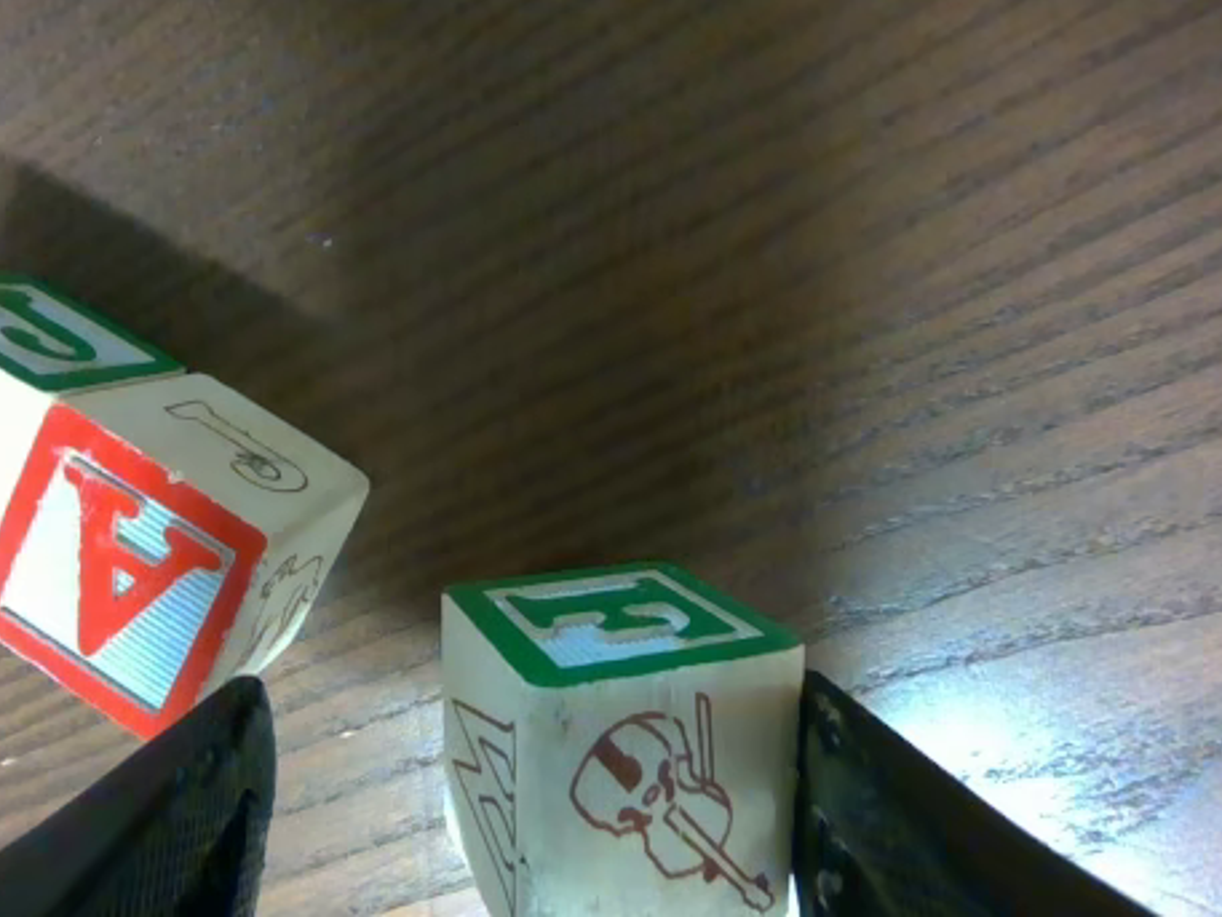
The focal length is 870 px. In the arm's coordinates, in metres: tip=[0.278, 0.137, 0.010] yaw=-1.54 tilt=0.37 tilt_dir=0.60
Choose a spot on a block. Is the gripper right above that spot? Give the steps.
Block: at (621, 680)
Going straight down, the gripper lands at: (508, 750)
Offset right in the picture ≈ 0.012 m
Offset up in the picture ≈ 0.014 m
Picture right, in the arm's axes = (cos(yaw), sin(yaw)) = (cos(-1.54), sin(-1.54)) = (0.031, -1.000)
Picture up, in the arm's axes = (-sin(yaw), cos(yaw)) = (1.000, 0.031)
Move = offset right · picture right + offset up · picture up = 0.012 · (0.031, -1.000) + 0.014 · (1.000, 0.031) = (0.014, -0.012) m
Goal = tip + move = (0.278, 0.137) + (0.014, -0.012) = (0.292, 0.125) m
Distance to move = √(0.014² + (-0.012)²) = 0.018 m
Lined up (within 0.02 m)? 0.018 < 0.02, so yes
